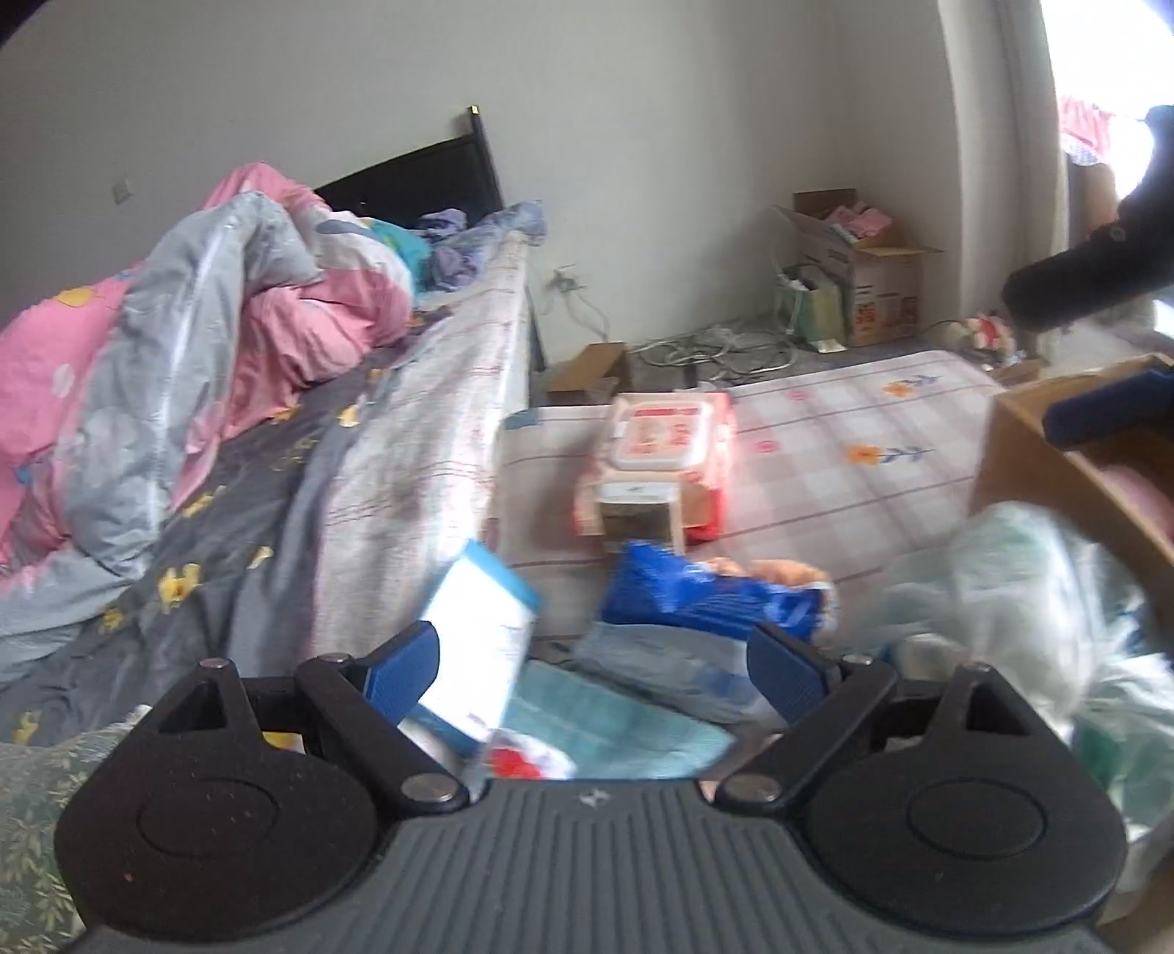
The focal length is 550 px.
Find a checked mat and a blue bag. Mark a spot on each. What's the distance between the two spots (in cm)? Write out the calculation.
Checked mat: pixel (844, 456), depth ≈ 47.7 cm
Blue bag: pixel (698, 595), depth ≈ 31.1 cm
Difference across the image ≈ 20.2 cm
Depth difference = 47.7 - 31.1 = 16.6 cm
Straight-line distance = √(difference across the image² + depth difference²) = √(20.2² + 16.6²) = 26.1 cm
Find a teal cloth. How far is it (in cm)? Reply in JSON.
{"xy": [617, 727], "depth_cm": 29.0}
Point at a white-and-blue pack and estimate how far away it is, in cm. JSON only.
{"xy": [478, 639], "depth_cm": 32.4}
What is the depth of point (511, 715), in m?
0.311
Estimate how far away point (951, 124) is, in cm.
103.4
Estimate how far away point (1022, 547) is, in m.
0.218
